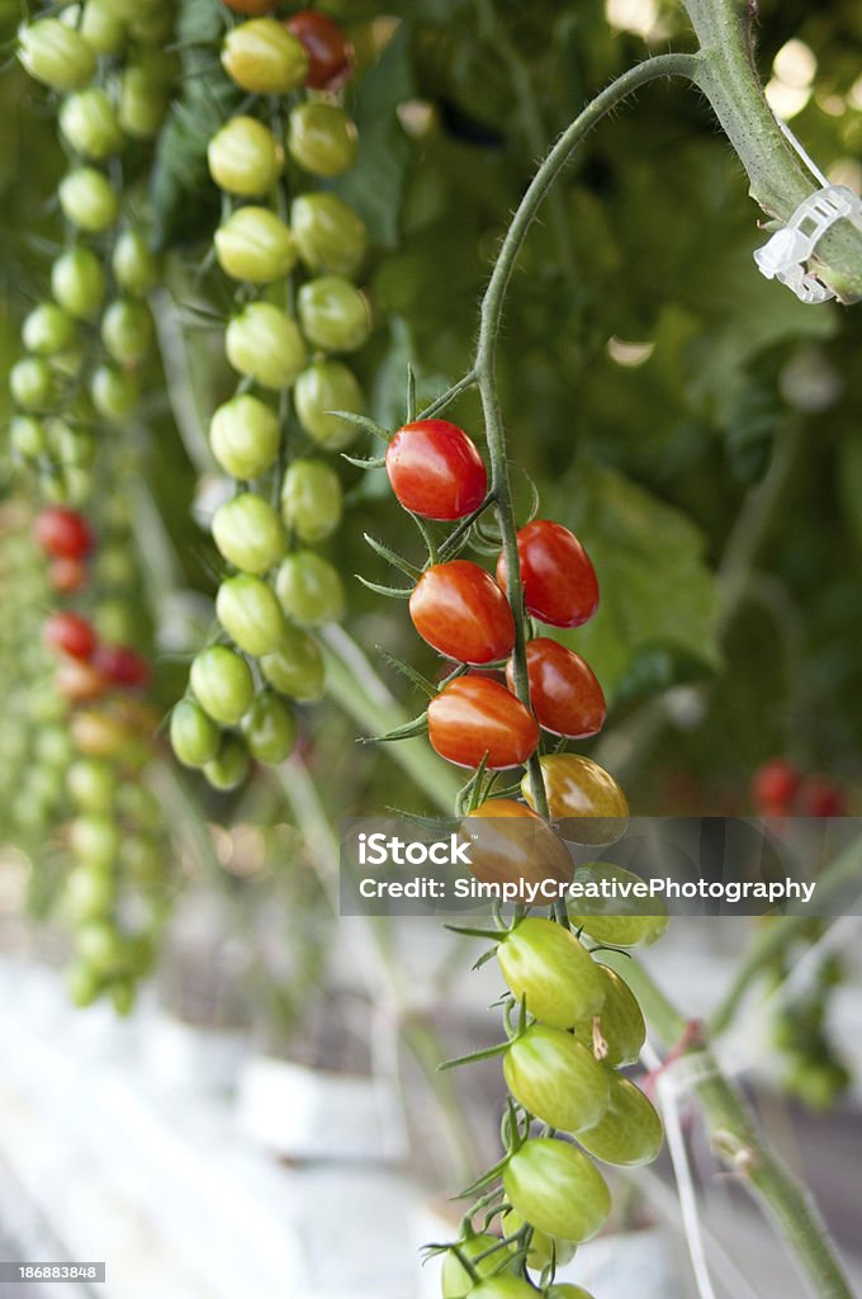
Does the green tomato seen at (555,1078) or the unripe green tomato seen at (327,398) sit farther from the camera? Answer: the unripe green tomato
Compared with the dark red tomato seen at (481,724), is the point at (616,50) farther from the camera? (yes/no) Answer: yes
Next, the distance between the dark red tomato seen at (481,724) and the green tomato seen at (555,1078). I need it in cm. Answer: 10.5 centimetres
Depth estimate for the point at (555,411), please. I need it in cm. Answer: 93.5 centimetres
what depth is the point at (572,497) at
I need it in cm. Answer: 99.5 centimetres
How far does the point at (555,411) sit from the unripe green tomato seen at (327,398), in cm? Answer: 21.8 centimetres
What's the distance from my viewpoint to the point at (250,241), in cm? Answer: 72.7 centimetres
